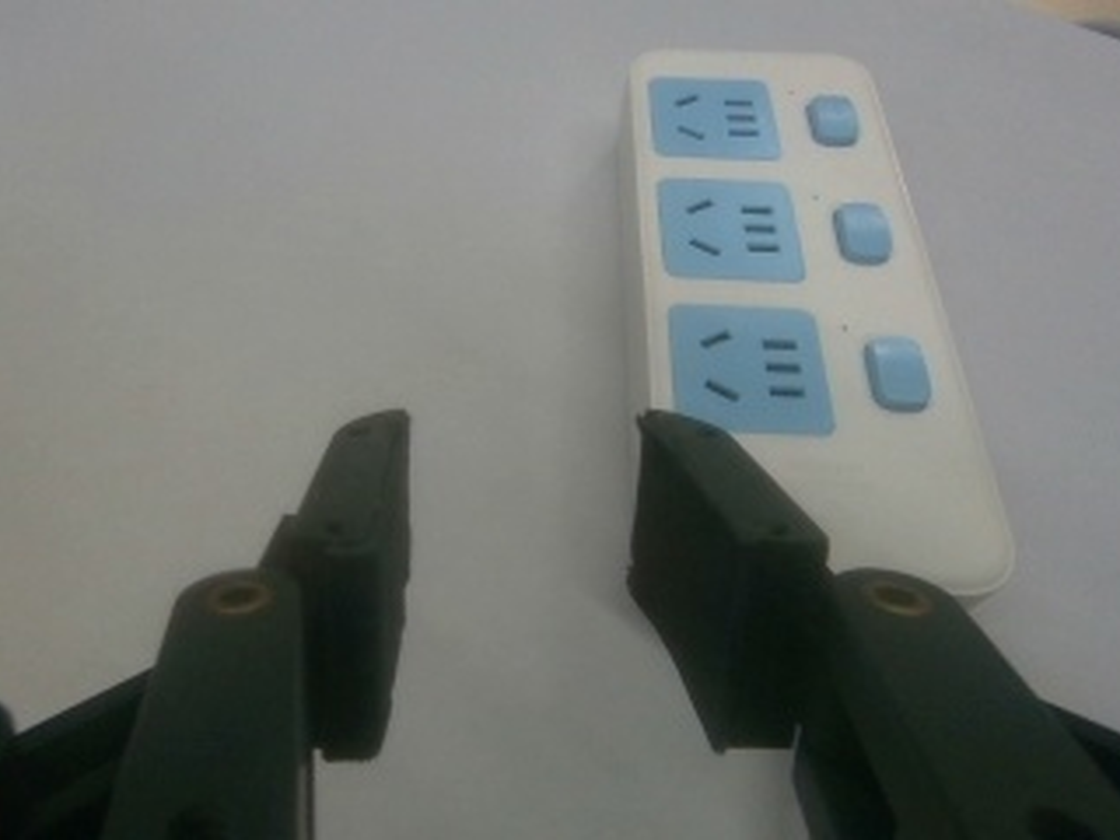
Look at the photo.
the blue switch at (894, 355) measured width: 0.012 m
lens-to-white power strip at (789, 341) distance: 0.172 m
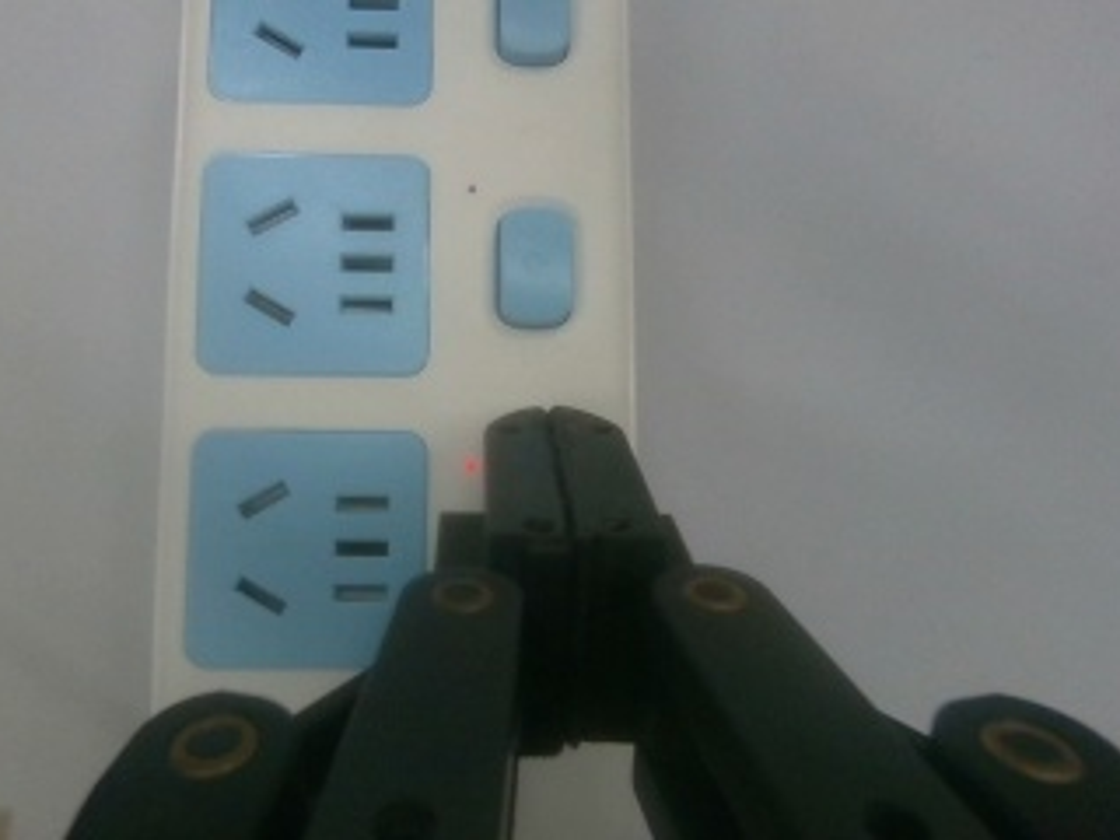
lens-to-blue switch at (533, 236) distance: 0.114 m
